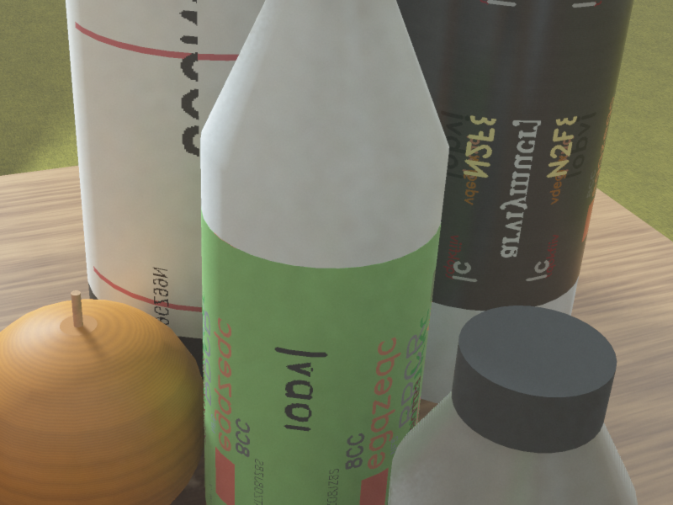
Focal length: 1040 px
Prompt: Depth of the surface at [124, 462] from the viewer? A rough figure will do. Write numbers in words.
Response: twenty-seven centimetres

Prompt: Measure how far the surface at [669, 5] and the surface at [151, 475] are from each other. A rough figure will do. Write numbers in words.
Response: three hundred twelve centimetres

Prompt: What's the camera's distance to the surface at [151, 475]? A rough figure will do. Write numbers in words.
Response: twenty-seven centimetres

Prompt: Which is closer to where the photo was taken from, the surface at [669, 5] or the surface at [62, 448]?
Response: the surface at [62, 448]

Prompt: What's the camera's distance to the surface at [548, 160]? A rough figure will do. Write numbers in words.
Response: thirty-one centimetres

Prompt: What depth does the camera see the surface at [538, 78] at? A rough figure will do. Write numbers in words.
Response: thirty centimetres

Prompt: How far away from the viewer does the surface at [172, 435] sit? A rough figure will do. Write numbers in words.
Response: twenty-eight centimetres

